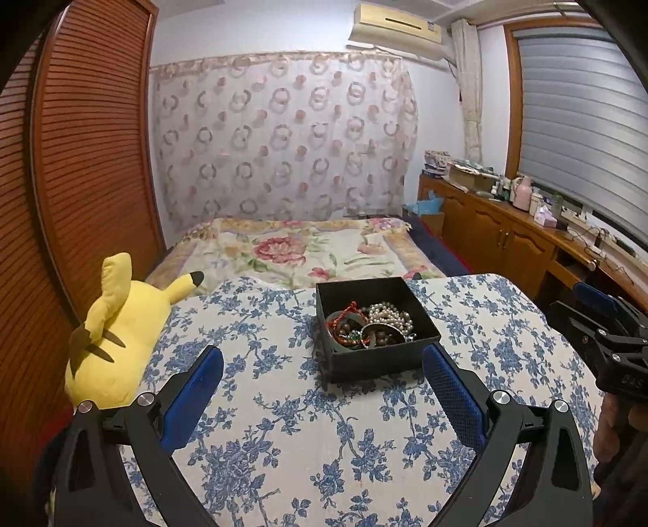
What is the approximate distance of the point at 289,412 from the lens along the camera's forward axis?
0.237 metres

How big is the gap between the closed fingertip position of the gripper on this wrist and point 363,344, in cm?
17.5

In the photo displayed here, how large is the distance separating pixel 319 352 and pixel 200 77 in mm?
2265

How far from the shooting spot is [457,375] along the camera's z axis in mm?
78

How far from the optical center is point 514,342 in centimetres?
30.4

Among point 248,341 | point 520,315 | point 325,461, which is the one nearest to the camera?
point 325,461

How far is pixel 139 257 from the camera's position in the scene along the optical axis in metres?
0.916

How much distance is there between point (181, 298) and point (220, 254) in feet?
1.683

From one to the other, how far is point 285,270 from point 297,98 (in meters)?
1.567

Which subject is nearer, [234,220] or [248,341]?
[248,341]

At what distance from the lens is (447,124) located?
74.53 inches

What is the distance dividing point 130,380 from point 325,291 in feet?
1.466

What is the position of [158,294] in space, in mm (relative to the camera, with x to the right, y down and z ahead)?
(-446, 51, 563)

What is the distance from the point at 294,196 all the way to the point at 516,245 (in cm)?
176.2

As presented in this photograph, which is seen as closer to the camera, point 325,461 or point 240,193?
point 325,461

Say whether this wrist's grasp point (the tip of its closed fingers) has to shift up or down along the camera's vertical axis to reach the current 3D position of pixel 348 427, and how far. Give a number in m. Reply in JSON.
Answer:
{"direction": "down", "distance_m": 0.121}

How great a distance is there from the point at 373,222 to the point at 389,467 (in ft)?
4.738

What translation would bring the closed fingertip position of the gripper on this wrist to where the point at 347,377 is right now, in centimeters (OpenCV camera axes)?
(2.7, 8.0, 13.5)

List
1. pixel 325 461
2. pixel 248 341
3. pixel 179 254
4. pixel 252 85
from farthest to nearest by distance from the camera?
pixel 252 85
pixel 179 254
pixel 248 341
pixel 325 461

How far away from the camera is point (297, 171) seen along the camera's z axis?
6.504 ft

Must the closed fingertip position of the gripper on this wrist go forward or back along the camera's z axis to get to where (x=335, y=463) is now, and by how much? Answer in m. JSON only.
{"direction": "forward", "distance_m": 0.057}

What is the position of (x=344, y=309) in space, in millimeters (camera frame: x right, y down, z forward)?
(31, 49, 366)

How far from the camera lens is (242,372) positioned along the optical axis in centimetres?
27.9

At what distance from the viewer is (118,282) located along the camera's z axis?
43.4 centimetres

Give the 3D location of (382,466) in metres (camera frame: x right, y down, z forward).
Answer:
(0.056, 0.182, 0.182)

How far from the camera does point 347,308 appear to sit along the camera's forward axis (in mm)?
334

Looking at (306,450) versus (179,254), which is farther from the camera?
(179,254)
